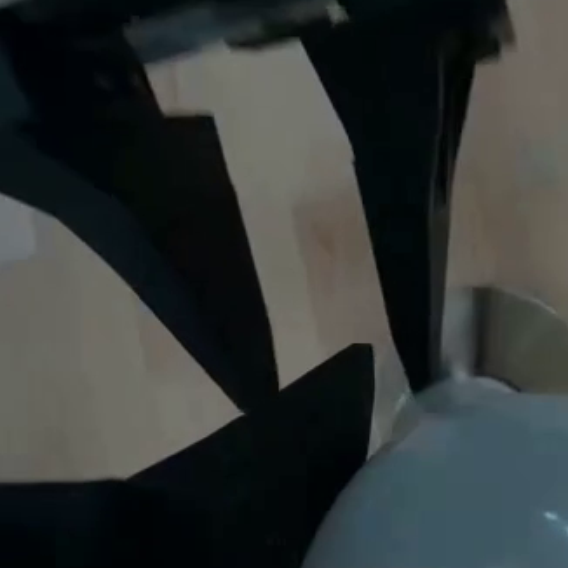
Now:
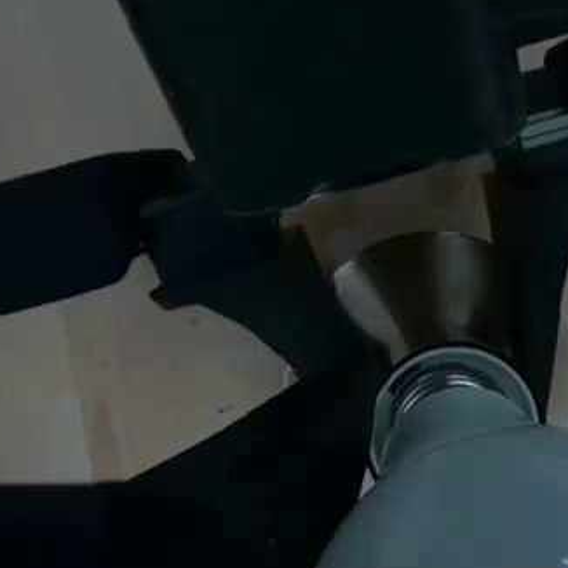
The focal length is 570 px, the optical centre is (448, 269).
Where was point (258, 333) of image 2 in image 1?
moved
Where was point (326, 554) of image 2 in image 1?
on the gripper
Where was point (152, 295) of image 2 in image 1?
moved
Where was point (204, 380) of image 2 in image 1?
hidden
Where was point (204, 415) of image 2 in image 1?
hidden
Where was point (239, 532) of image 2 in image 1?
on the gripper
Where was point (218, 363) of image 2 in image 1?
hidden
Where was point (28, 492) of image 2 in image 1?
on the gripper
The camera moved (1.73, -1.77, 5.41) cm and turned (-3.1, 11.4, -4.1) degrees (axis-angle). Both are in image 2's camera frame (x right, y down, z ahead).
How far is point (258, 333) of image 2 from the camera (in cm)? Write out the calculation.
In image 1: it moved, so can't triangulate
Estimated depth ~ 14.2 cm
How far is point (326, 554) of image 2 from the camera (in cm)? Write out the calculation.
In image 1: it moves with the camera, so can't triangulate
Estimated depth ~ 6.5 cm
